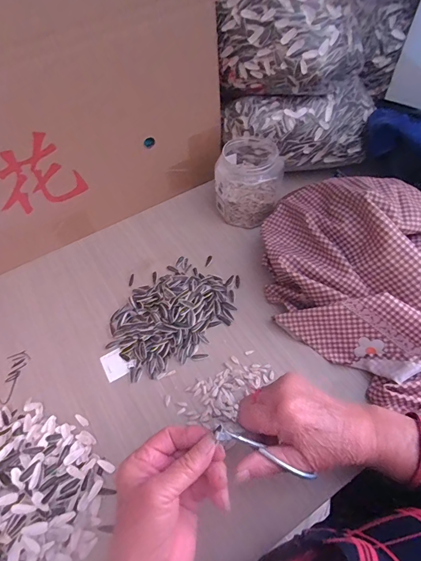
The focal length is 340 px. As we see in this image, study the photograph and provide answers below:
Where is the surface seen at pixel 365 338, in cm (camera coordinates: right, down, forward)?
(18.9, 7.1, 41.5)

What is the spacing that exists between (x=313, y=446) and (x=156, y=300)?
0.28 meters

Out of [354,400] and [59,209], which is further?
[59,209]

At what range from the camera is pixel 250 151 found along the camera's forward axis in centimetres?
58.4

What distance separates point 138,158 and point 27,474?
457 mm

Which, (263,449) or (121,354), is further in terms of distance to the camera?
(121,354)

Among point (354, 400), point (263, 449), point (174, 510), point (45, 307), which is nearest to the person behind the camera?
point (174, 510)

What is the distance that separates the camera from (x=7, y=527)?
329mm

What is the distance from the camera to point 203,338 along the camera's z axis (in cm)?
45.9

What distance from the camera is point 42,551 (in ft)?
1.08

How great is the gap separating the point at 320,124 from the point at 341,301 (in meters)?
0.31

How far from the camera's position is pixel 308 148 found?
0.56 meters

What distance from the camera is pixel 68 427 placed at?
1.323 feet

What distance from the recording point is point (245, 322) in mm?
473

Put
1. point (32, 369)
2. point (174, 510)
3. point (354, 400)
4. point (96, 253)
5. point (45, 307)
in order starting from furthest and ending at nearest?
1. point (96, 253)
2. point (45, 307)
3. point (32, 369)
4. point (354, 400)
5. point (174, 510)

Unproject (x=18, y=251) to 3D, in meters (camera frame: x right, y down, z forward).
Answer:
(-0.301, -0.046, 0.534)

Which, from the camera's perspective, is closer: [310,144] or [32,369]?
[32,369]

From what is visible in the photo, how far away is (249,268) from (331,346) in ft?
0.55

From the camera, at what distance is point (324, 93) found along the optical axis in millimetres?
531

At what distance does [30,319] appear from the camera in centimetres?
49.8

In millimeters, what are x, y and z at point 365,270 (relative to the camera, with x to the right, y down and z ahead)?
(191, -12, 418)

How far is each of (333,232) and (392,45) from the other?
397 mm

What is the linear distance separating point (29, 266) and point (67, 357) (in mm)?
196
